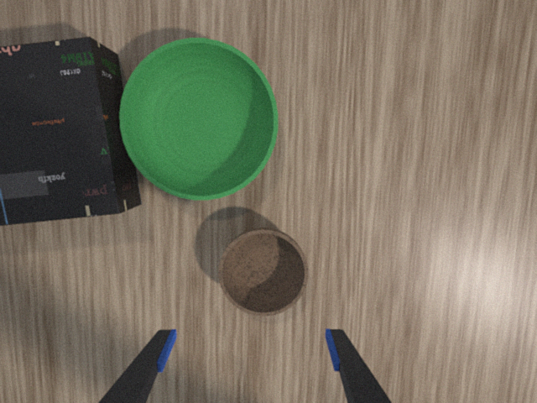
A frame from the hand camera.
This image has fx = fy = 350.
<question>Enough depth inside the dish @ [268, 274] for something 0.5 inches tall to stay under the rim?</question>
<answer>yes</answer>
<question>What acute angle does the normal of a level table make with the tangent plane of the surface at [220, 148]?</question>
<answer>roughly 90°</answer>
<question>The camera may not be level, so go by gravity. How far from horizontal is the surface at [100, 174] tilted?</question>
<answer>roughly 0°</answer>
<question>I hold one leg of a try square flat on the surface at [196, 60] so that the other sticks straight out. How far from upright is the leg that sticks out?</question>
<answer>roughly 47°</answer>
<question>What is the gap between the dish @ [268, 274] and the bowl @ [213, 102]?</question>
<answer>roughly 1.1 inches</answer>
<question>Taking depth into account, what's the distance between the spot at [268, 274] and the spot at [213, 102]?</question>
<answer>roughly 5.3 inches</answer>
